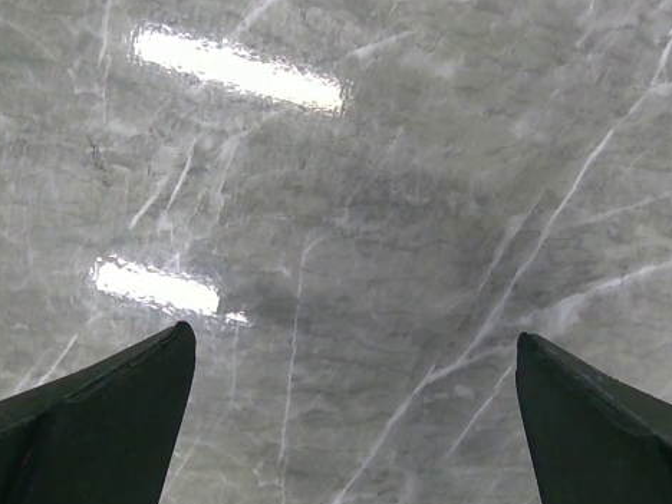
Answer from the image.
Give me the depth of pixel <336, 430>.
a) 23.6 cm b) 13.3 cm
a

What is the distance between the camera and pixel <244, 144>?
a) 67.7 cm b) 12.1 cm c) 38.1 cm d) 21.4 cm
d

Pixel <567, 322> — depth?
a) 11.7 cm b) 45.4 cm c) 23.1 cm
c

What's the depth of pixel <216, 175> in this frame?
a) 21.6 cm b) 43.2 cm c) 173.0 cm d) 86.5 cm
a

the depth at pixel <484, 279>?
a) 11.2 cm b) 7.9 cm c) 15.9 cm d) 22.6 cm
d

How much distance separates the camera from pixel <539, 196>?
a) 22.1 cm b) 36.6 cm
a

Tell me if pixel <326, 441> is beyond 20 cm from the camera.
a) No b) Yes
b

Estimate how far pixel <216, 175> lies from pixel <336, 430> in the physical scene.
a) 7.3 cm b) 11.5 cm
b

